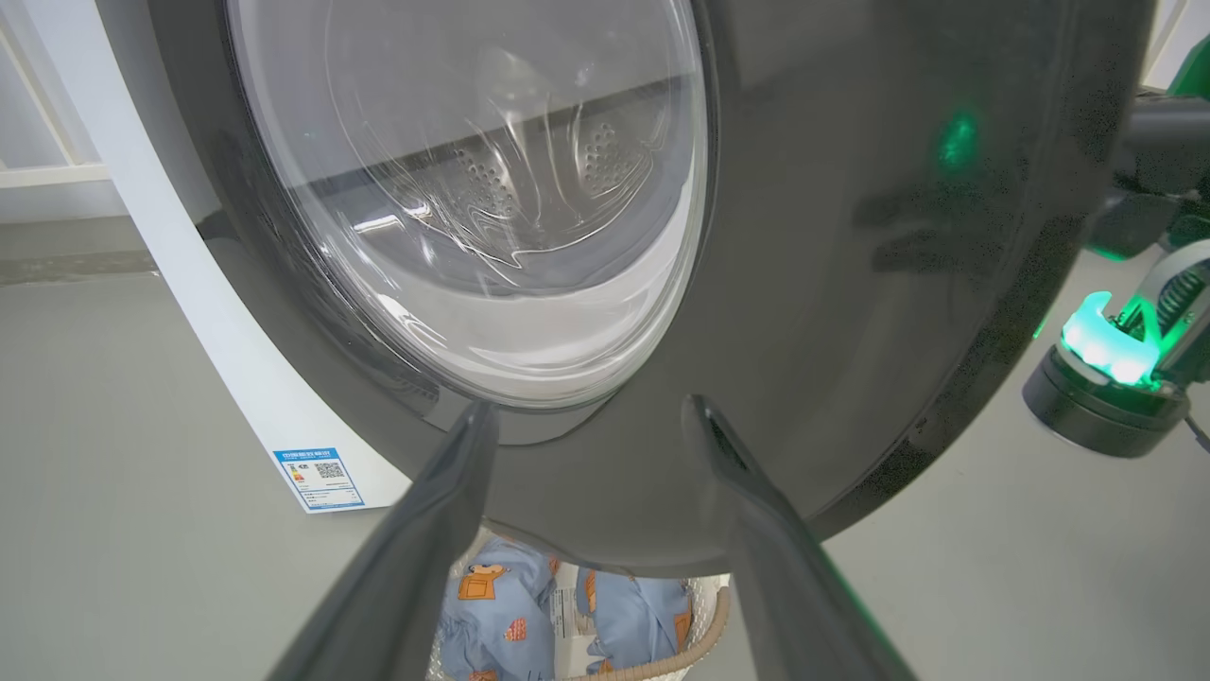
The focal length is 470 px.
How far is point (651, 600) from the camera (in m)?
0.398
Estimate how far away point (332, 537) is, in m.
0.538
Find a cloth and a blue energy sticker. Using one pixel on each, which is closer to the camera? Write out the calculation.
Cloth: pixel (636, 606), depth ≈ 39.6 cm
Blue energy sticker: pixel (313, 466), depth ≈ 49.5 cm
Comparison: 39.6 < 49.5
Answer: cloth
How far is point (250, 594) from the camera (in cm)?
47.9
